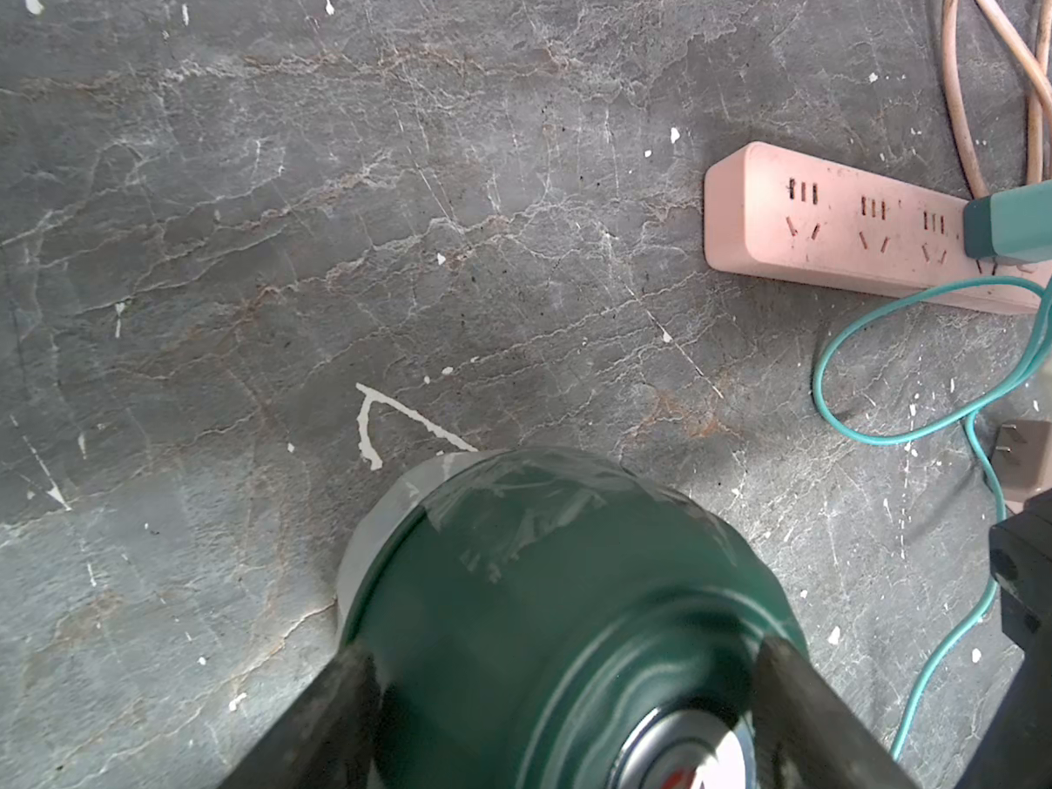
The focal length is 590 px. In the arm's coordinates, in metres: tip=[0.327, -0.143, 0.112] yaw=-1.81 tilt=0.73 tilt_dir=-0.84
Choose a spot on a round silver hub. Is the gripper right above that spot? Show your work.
Round silver hub: at (682, 772)
Spot straight below the gripper: (561, 683)
Offset right in the picture ~ 0.012 m
Offset up in the picture ~ -0.008 m
Picture right, in the arm's axes = (cos(yaw), sin(yaw)) = (cos(-1.81), sin(-1.81)) = (-0.237, -0.972)
Picture up, in the arm's axes = (-sin(yaw), cos(yaw)) = (0.972, -0.237)
Move = offset right * picture right + offset up * picture up = 0.012 * (-0.237, -0.972) + (-0.008) * (0.972, -0.237) = (-0.011, -0.010) m
Target = tip + move = (0.327, -0.143) + (-0.011, -0.010) = (0.316, -0.153) m
Distance to move = sqrt((-0.011)**2 + (-0.010)**2) = 0.015 m
Lined up (within 0.02 m)? 0.015 < 0.02, so yes
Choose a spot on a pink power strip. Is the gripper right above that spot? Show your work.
Pink power strip: at (810, 220)
Spot straight below the gripper: (561, 683)
Offset right in the picture ~ 0.145 m
Offset up in the picture ~ 0.114 m
Picture right, in the arm's axes = (cos(yaw), sin(yaw)) = (cos(-1.81), sin(-1.81)) = (-0.237, -0.972)
Picture up, in the arm's axes = (-sin(yaw), cos(yaw)) = (0.972, -0.237)
Move = offset right * picture right + offset up * picture up = 0.145 * (-0.237, -0.972) + 0.114 * (0.972, -0.237) = (0.076, -0.168) m
Target = tip + move = (0.327, -0.143) + (0.076, -0.168) = (0.403, -0.311) m
Distance to move = sqrt(0.076**2 + (-0.168)**2) = 0.184 m
Lined up (within 0.02 m)? 0.184 >= 0.02, so no
